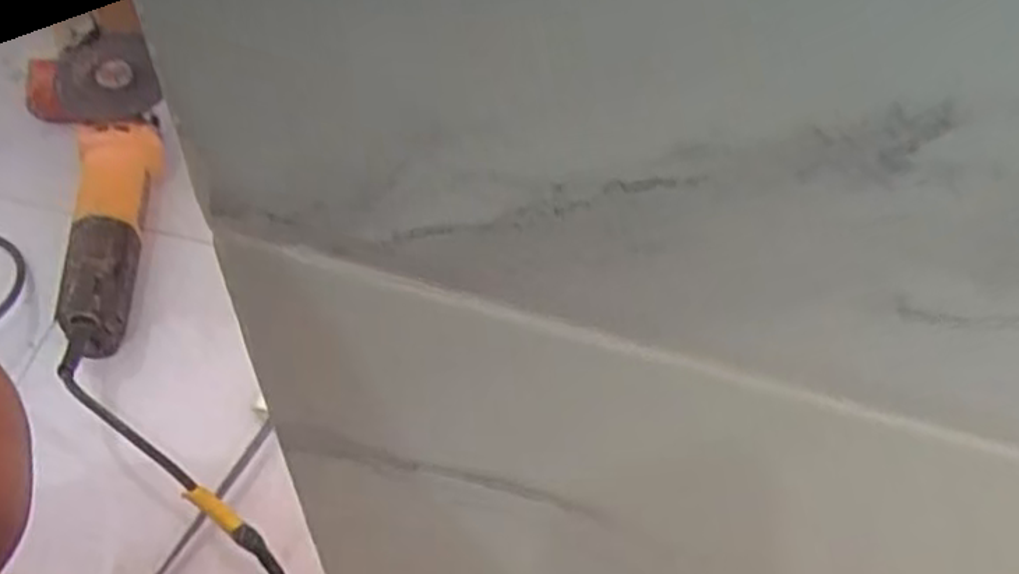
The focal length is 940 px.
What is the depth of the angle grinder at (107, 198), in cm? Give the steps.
Opposite edges: (70, 45), (114, 355)
Physical size ≈ 26.7 cm
Size in pixels = √((114 - 70)² + (355 - 45)²) = 313 px
Depth = focal length × physical size / size in pixels = 940 × 26.7 / 313 = 80.2 cm
